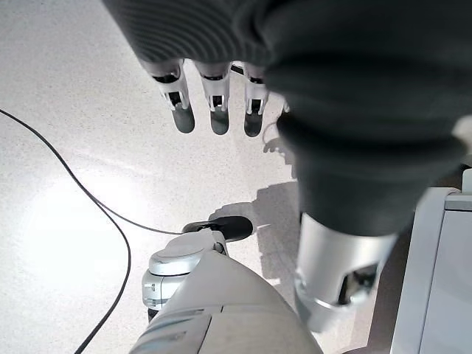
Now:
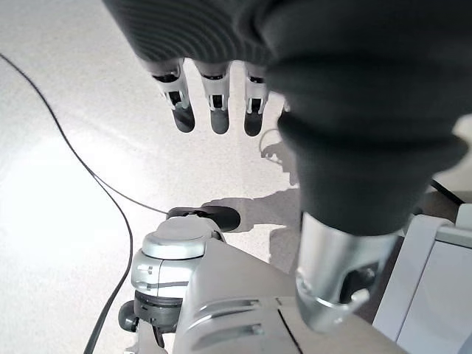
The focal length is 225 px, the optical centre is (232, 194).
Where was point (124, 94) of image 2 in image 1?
[122, 127]
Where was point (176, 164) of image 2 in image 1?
[182, 182]
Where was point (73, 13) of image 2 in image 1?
[62, 61]
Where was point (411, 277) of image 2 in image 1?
[429, 250]
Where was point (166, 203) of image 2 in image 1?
[179, 221]
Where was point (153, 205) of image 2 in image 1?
[167, 226]
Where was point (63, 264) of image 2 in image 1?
[93, 297]
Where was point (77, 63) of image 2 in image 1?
[75, 106]
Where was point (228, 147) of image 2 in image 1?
[229, 157]
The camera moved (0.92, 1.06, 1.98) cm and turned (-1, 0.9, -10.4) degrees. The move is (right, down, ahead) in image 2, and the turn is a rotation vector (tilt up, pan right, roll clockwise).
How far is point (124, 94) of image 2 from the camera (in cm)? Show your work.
Match in image 1: (122, 127)
Lens distortion: small
With the camera's turn undone = (122, 127) rotated by (1, -0.9, 10.4) degrees = (131, 103)
Shift in y = 103 - 94 = 9 px, too small to triangulate
Depth by eye ≈ 52.4 cm
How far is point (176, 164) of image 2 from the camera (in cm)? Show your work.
Match in image 1: (182, 182)
Lens distortion: small
With the camera's turn undone = (182, 182) rotated by (1, -0.9, 10.4) degrees = (182, 169)
Shift in x = 182 - 176 = 6 px, too small to triangulate
Depth by eye ≈ 55.3 cm
